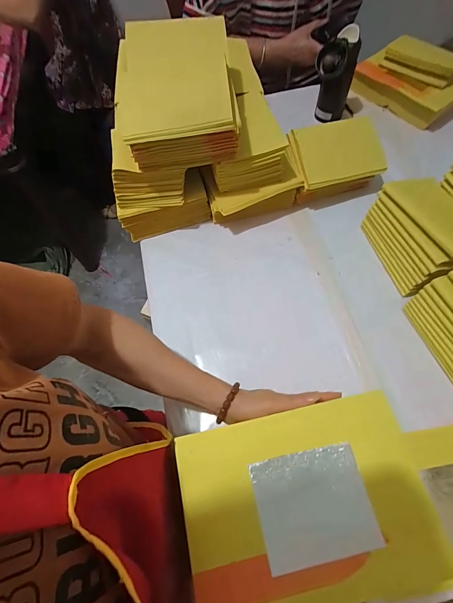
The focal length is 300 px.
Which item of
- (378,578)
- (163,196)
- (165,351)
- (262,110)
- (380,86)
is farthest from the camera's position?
(380,86)

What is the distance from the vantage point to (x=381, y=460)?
29.5 cm

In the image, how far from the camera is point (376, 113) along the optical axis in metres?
0.740

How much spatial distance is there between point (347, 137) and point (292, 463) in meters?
0.558

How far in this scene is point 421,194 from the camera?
1.639 ft

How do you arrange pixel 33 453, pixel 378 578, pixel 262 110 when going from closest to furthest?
pixel 33 453
pixel 378 578
pixel 262 110

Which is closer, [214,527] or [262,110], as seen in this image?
[214,527]

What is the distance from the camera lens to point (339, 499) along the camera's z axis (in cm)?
28.4

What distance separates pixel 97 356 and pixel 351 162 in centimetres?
54.8

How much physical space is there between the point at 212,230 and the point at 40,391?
0.464 m

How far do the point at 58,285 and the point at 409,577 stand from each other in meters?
0.408

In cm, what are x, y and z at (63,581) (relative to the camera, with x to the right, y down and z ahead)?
(-8.5, 14.7, 15.6)

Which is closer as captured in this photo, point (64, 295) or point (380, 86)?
point (64, 295)

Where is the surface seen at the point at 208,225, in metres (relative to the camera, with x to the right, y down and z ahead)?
(-0.035, -0.154, 0.602)

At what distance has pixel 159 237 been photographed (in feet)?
1.974

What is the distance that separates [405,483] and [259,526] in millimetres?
144

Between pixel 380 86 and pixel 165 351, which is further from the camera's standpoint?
pixel 380 86

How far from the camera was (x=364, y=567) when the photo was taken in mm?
261

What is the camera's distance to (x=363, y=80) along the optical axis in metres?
0.731

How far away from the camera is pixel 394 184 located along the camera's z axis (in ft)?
1.631

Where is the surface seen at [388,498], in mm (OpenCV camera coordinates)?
(152, 185, 282)

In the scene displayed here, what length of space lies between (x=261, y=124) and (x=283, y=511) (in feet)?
2.080

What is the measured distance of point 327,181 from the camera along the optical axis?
566 millimetres
